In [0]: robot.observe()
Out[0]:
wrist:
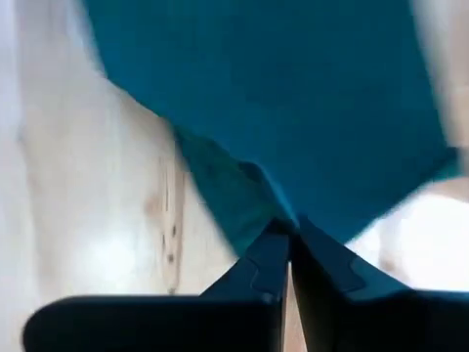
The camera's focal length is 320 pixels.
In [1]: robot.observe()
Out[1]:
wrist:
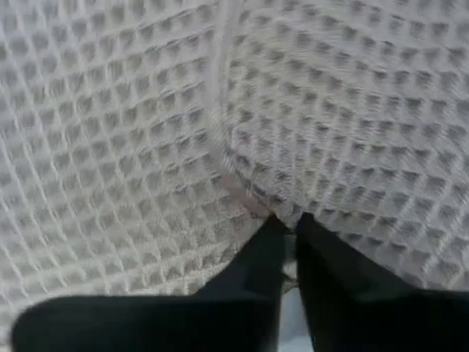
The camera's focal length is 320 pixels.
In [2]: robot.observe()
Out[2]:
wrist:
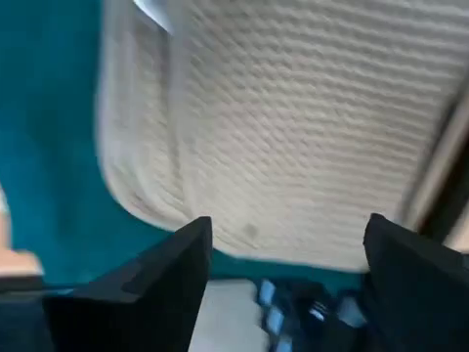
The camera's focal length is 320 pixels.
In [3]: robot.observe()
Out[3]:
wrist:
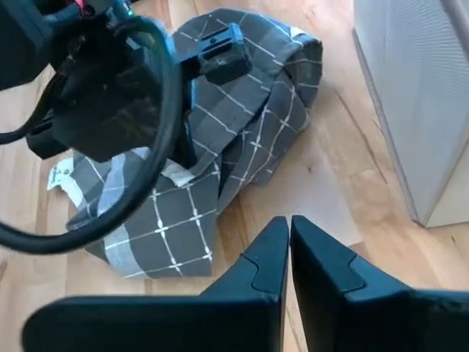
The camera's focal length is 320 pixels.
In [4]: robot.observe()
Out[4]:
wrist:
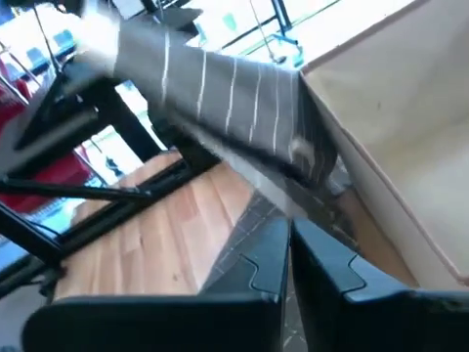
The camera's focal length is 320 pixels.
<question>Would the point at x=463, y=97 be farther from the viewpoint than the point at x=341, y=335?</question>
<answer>yep</answer>
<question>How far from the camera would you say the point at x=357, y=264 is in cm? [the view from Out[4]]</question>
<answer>Around 6.7cm.</answer>
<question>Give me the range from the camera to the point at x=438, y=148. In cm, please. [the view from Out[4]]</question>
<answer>Roughly 40.8cm from the viewpoint.</answer>
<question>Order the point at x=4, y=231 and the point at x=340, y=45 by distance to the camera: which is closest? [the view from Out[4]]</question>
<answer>The point at x=340, y=45 is nearer the lens.</answer>
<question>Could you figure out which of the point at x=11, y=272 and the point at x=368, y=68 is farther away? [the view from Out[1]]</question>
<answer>The point at x=11, y=272, I'd say.</answer>
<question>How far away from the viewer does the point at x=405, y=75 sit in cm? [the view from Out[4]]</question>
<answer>Around 37.4cm.</answer>
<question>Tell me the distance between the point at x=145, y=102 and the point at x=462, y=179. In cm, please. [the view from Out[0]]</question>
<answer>Just about 29.1cm.</answer>
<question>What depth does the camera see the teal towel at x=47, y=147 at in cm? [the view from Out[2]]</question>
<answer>Depth: 16.9cm.</answer>
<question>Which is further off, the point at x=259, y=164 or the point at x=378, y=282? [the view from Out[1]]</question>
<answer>The point at x=259, y=164 is more distant.</answer>
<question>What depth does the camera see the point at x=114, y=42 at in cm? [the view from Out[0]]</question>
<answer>About 20.8cm.</answer>
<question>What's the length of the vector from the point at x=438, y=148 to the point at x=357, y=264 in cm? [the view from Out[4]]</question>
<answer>Roughly 42.8cm.</answer>
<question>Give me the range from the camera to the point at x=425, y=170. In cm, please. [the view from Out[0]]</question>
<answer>Around 26.7cm.</answer>
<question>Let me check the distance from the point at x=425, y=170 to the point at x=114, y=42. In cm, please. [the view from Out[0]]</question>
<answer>26.5cm</answer>
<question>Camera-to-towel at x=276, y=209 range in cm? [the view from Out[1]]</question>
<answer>It's roughly 10.4cm from the lens.</answer>
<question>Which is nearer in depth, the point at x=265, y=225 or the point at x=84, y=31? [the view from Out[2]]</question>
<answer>The point at x=84, y=31 is closest.</answer>
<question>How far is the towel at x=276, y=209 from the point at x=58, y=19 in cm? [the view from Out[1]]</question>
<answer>Close to 8.8cm.</answer>
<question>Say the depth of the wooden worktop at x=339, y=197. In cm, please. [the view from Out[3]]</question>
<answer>31.0cm, roughly.</answer>
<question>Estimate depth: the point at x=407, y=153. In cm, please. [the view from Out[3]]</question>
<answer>I'd say 26.1cm.</answer>
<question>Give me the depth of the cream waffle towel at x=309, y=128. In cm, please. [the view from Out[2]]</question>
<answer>Roughly 17.0cm from the viewpoint.</answer>
